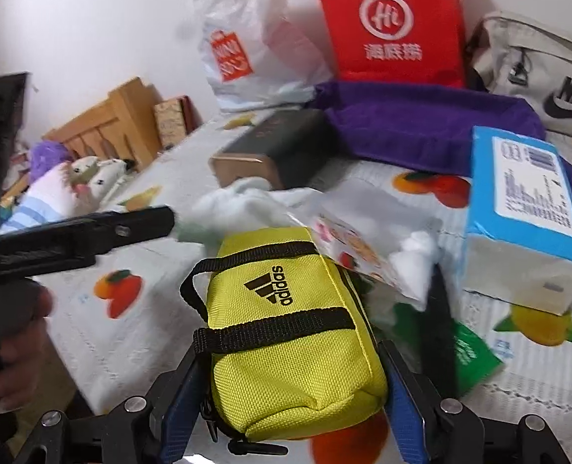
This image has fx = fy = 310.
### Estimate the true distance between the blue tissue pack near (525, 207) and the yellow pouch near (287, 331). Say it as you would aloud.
seventeen centimetres

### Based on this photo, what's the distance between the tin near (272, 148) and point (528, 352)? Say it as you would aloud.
twenty-six centimetres

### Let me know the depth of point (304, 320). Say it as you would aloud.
ten centimetres

